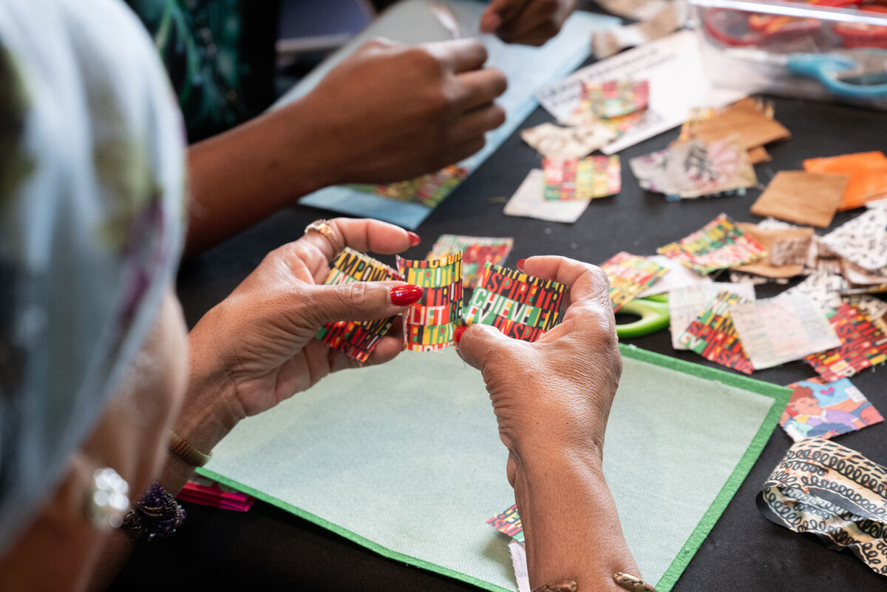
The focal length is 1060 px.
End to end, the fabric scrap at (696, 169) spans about 3.3 inches.
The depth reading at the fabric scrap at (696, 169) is 28.9 inches.
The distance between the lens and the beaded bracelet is 22.0 inches.
